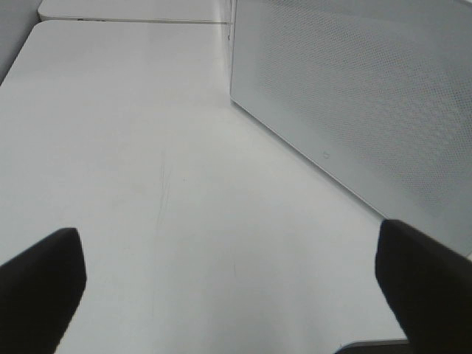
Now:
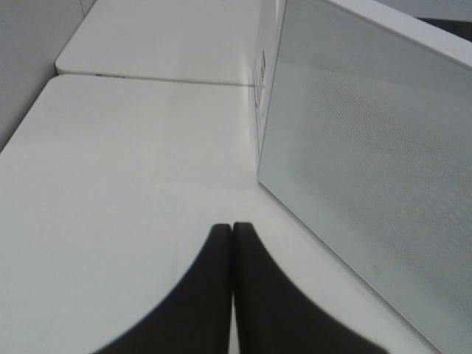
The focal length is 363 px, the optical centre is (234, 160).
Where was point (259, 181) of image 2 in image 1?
[232, 100]
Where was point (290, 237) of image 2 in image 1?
[259, 142]
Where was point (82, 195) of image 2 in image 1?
[78, 119]
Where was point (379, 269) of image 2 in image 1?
[328, 155]
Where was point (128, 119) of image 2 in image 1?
[112, 57]
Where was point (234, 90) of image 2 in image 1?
[207, 27]
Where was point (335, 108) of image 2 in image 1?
[285, 17]
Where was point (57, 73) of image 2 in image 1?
[40, 19]
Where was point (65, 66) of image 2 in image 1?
[47, 13]
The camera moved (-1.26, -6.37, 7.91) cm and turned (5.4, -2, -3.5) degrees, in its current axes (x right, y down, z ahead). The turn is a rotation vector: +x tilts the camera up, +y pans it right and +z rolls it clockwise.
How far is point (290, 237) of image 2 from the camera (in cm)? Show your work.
Same point in image 1: (259, 142)
Lens distortion: small
Corrected for the turn = (259, 142) rotated by (-5.4, 2, 3.5) degrees = (272, 178)
Parallax in y = 178 - 237 = -59 px
Pixels from centre = 178 - 160 = 18 px
Depth = (focal length * move down - pixels from centre * move ahead) / parallax = (363 * (-6.37) - 18 * 7.91) / (-59) = (-2312.31 - 142.38) / (-59) = -2454.69 / (-59) = 41.6 cm
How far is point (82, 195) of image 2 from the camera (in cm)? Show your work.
Same point in image 1: (78, 119)
Lens distortion: small
Corrected for the turn = (78, 119) rotated by (-5.4, 2, 3.5) degrees = (96, 145)
Parallax in y = 145 - 195 = -50 px
Pixels from centre = 145 - 160 = -15 px
Depth = (focal length * move down - pixels from centre * move ahead) / parallax = (363 * (-6.37) - (-15) * 7.91) / (-50) = (-2312.31 - (-118.65)) / (-50) = -2193.66 / (-50) = 43.9 cm
